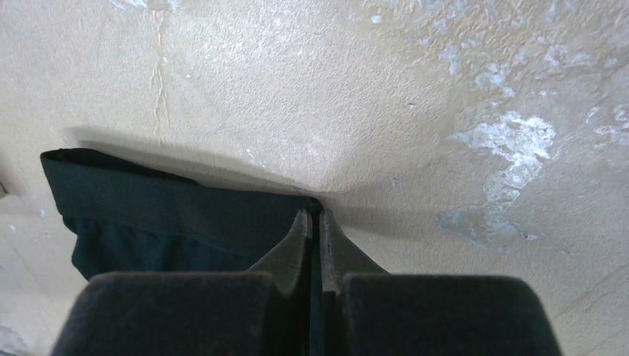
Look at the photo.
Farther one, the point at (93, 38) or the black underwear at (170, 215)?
the black underwear at (170, 215)

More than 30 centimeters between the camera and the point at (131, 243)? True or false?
false

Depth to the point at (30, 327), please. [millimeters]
363 millimeters

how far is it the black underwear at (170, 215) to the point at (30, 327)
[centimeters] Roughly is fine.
34 centimeters

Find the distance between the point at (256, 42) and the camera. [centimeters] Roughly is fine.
12 centimeters

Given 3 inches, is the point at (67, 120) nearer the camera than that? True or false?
false

